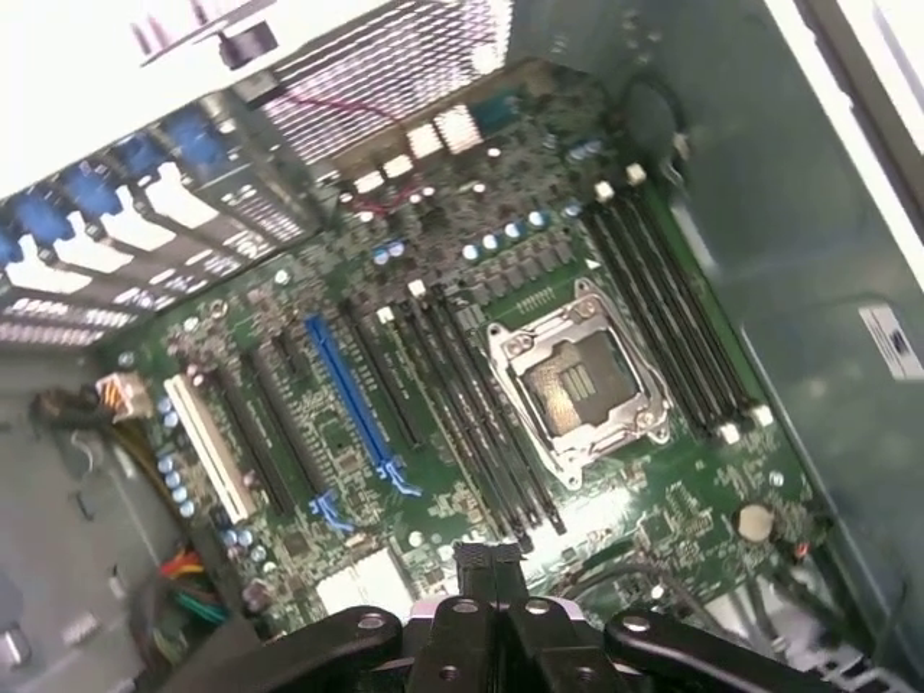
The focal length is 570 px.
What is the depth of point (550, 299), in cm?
31.9
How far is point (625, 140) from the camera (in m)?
0.321
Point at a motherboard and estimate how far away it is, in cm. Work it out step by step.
Location: (498, 357)
Edge pixels: (195, 541), (706, 285)
Apparent size = sqrt((706 - 195)^2 + (541 - 285)^2) = 572 px
Physical size ≈ 31.3 cm
Depth = focal length * physical size / apparent size = 570 * 31.3 / 572 = 31.2 cm
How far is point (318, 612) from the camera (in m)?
0.315
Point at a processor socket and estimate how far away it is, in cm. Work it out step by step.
Location: (579, 381)
Edge pixels: (546, 315), (615, 448)
Apparent size = sqrt((615 - 546)^2 + (448 - 315)^2) = 150 px
Physical size ≈ 8.3 cm
Depth = focal length * physical size / apparent size = 570 * 8.3 / 150 = 31.5 cm
